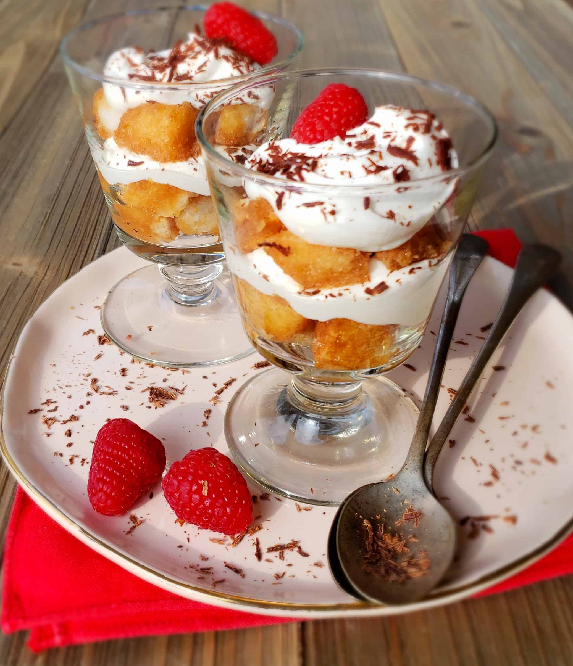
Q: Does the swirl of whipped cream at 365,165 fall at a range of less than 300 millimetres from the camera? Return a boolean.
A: true
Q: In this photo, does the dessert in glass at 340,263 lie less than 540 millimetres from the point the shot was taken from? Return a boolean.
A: true
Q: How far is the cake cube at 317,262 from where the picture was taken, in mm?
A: Looks like 239 millimetres.
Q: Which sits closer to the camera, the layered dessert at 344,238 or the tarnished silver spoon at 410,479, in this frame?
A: That would be the layered dessert.
